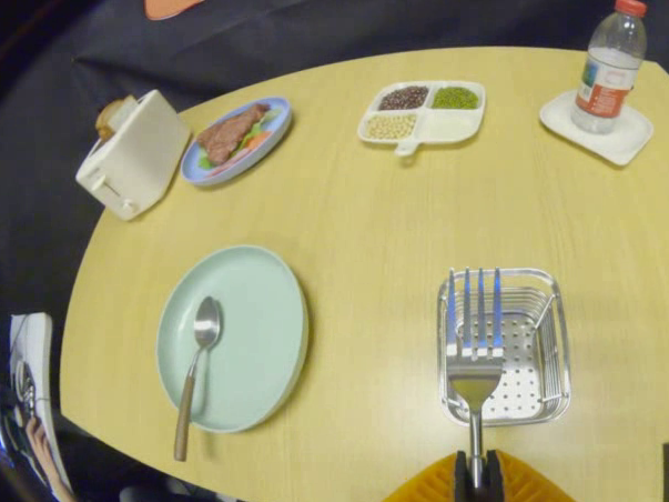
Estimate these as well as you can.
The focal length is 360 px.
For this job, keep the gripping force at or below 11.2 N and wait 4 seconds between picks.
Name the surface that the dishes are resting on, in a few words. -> A light wooden table
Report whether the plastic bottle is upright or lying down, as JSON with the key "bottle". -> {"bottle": "upright"}
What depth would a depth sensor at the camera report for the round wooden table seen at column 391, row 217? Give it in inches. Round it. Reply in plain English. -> The round wooden table seen at column 391, row 217 appears at a camera distance of 15 in.
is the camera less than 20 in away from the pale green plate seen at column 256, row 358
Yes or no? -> Yes.
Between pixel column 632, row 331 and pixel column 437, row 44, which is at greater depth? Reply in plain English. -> Looking at pixel column 632, row 331 and pixel column 437, row 44, the one further back is pixel column 437, row 44.
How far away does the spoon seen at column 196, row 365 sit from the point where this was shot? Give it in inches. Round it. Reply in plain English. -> The camera sees the spoon seen at column 196, row 365 at a depth of 14 in.
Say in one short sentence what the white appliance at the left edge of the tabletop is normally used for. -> It is used for toasting slices of bread.
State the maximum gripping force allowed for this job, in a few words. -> 11.2 N
